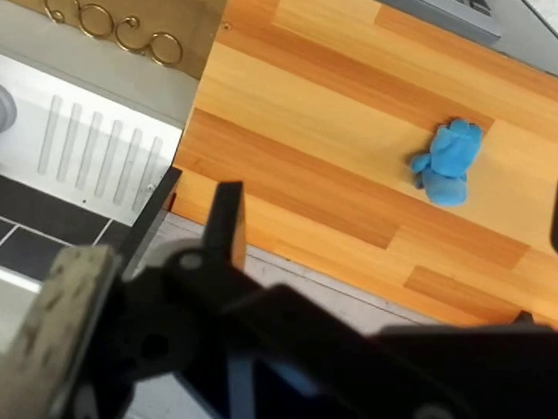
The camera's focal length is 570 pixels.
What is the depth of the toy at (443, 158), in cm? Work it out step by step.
Real span ~ 6.6 cm
Opposite edges: (431, 202), (454, 118)
Apparent span = sqrt((454 - 431)**2 + (202 - 118)**2) = 87 px
Distance from the camera = focal length * real span / apparent span = 570 * 6.6 / 87 = 43.2 cm
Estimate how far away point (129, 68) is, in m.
0.537
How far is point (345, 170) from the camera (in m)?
0.482
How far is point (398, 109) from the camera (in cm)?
45.1
